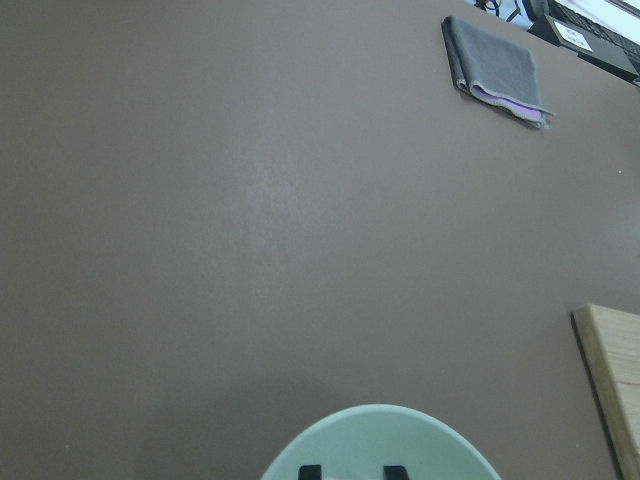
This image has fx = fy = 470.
Say the depth of the spot at pixel (95, 397). Give it in m. About 0.20 metres
What is the depth value of the spot at pixel (105, 49) in m? About 0.30 metres
Estimate how far from the lens the spot at pixel (264, 117) is. Give it in m. About 0.33 metres
Looking at this photo, would you say the spot at pixel (352, 171) is nearer to the camera than the spot at pixel (216, 159)? Yes or no? No
